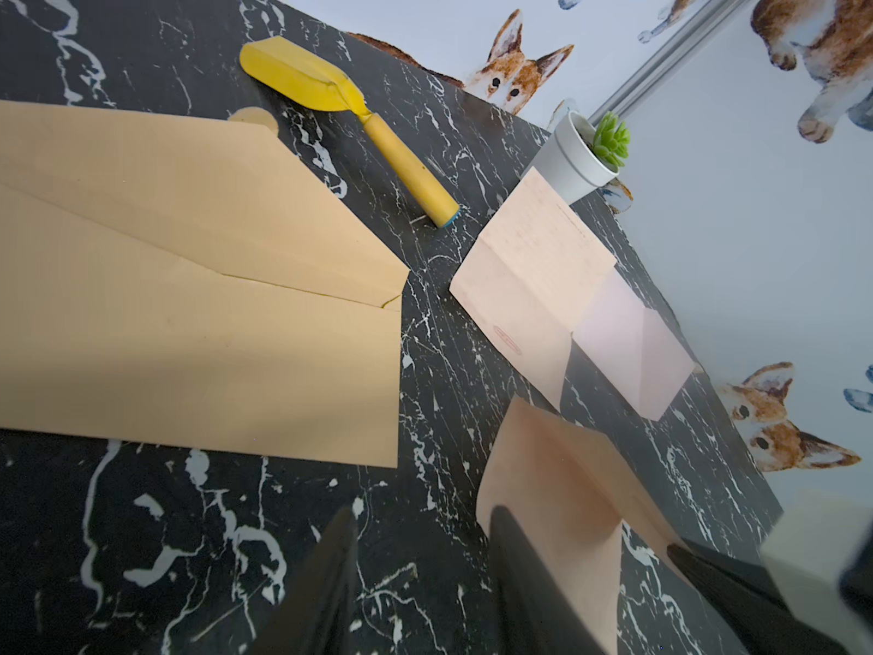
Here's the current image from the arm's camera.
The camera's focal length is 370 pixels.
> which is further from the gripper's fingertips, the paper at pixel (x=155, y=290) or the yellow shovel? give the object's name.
The yellow shovel
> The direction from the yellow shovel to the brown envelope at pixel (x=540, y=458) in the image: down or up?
Down
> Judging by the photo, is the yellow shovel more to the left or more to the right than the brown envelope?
Left
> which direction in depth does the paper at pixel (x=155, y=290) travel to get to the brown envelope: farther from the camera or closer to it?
Farther
